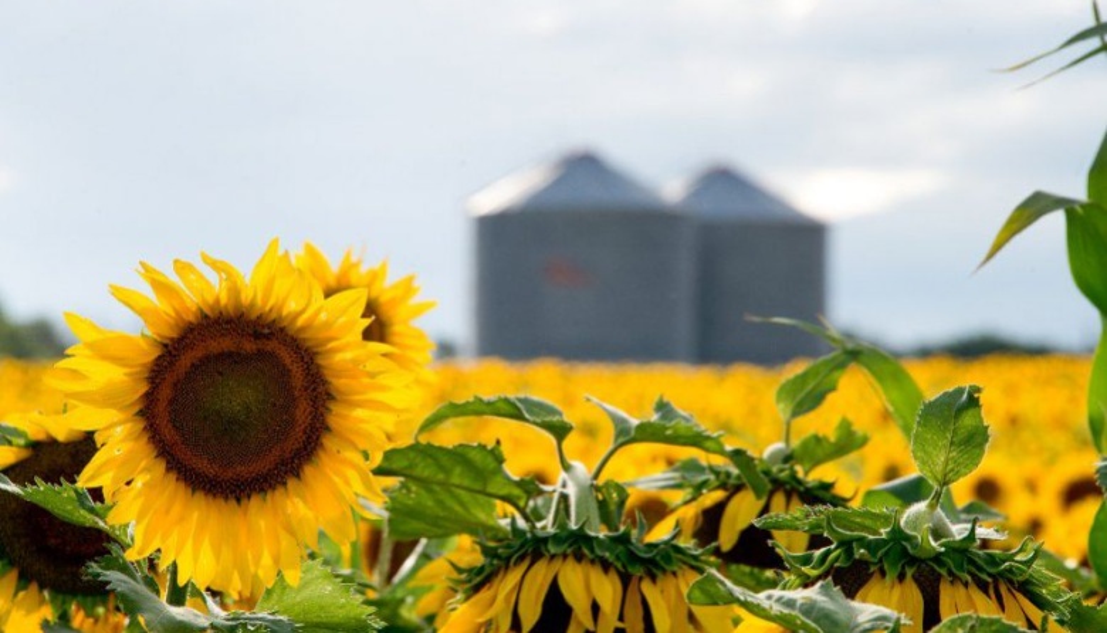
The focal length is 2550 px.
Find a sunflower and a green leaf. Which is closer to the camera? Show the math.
Sunflower: pixel (233, 419), depth: about 192.3 cm
Green leaf: pixel (876, 371), depth: about 223.3 cm
Comparison: 192.3 < 223.3
Closer to the camera: sunflower
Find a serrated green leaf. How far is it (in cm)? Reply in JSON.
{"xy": [460, 470], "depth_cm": 206.6}
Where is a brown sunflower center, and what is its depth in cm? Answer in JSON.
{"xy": [236, 406], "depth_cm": 192.1}
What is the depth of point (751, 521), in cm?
213.0
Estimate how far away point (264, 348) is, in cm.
192.4
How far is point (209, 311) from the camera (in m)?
1.916
